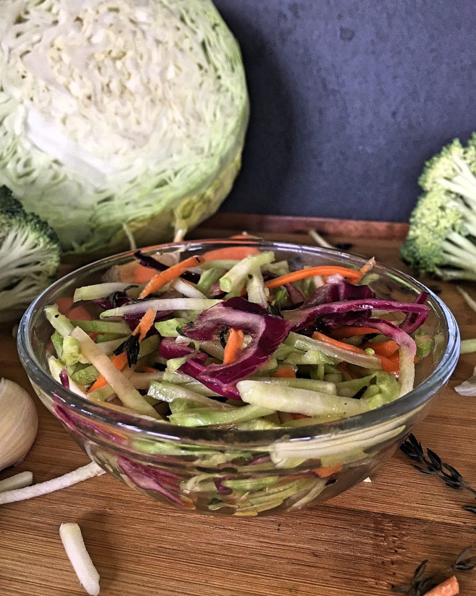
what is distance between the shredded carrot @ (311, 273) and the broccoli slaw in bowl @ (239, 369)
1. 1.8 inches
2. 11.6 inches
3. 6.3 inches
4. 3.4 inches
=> 4
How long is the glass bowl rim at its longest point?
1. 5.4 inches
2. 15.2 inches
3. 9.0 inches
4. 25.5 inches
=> 1
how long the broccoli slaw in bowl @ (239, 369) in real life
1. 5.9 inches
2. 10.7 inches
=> 1
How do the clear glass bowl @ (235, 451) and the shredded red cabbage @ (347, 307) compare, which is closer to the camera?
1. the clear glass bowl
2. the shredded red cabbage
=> 1
